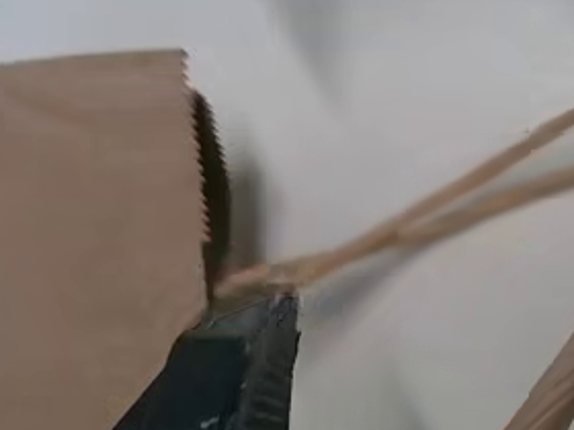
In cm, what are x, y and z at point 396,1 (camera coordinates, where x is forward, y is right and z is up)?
(20.8, 2.8, 5.5)

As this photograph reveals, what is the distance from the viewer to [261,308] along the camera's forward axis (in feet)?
0.295

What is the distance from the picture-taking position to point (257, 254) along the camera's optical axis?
19.0 centimetres

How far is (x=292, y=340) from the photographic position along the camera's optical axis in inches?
3.71

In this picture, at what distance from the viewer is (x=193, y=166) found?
6.80 inches

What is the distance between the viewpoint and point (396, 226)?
16.5 centimetres

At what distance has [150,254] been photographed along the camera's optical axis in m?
0.165

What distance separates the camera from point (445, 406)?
13.8cm

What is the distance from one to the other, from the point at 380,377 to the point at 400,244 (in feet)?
0.092

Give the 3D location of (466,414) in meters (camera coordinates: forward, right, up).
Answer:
(0.134, 0.030, -0.034)

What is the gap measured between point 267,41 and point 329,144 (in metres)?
0.054

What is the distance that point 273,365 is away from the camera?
8.5 cm

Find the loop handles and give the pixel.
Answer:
(564,357)

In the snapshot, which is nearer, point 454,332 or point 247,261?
point 454,332

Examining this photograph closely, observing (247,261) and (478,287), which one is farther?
(247,261)

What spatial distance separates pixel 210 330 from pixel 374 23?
14.3 centimetres

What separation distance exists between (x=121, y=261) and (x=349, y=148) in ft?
0.191
